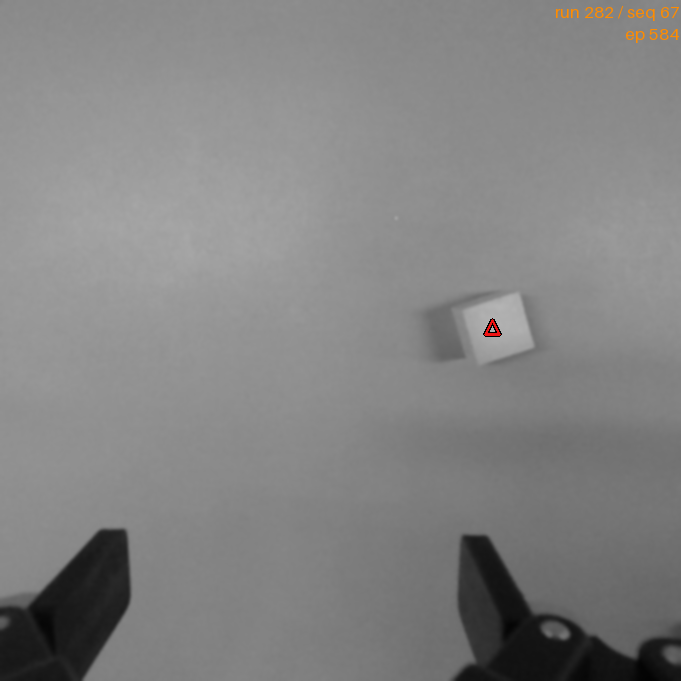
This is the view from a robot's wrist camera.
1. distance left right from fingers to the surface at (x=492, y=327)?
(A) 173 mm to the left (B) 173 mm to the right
B
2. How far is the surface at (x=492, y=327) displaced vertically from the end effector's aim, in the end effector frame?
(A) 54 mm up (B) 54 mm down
A
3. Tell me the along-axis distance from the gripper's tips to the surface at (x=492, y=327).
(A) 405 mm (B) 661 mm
A
